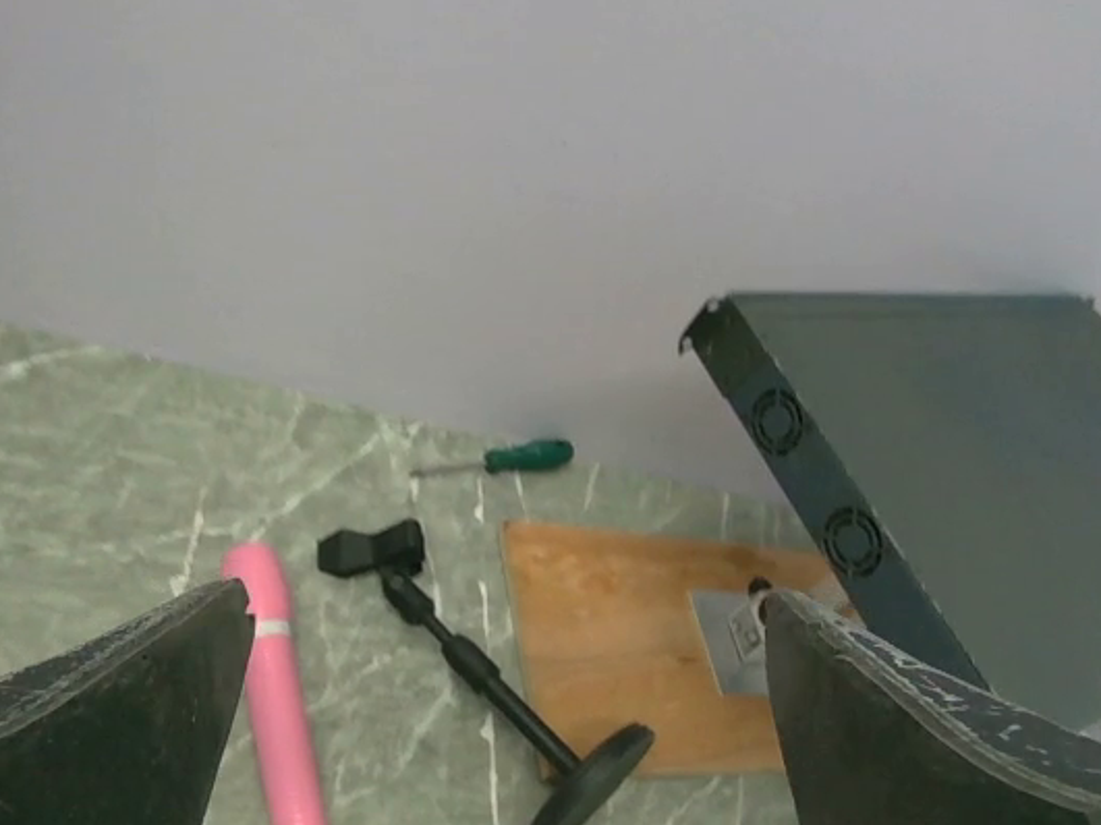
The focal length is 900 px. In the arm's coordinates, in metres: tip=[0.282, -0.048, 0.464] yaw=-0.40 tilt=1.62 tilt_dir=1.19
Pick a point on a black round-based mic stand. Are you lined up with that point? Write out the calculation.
Black round-based mic stand: at (589, 778)
Going straight down, the gripper lands: below the image
Error right in the image ≈ 0.198 m
Error up in the image ≈ 0.152 m
Image right, in the arm's axes = (cos(yaw), sin(yaw)) = (cos(-0.40), sin(-0.40)) = (0.921, -0.389)
Image up, in the arm's axes = (-sin(yaw), cos(yaw)) = (0.389, 0.921)
Move = error right × image right + error up × image up = 0.198 × (0.921, -0.389) + 0.152 × (0.389, 0.921) = (0.241, 0.063) m
Goal = tip + move = (0.282, -0.048) + (0.241, 0.063) = (0.523, 0.015) m
Distance to move = √(0.241² + 0.063²) = 0.249 m
Lined up (within 0.02 m)? 0.249 ≥ 0.02, so no
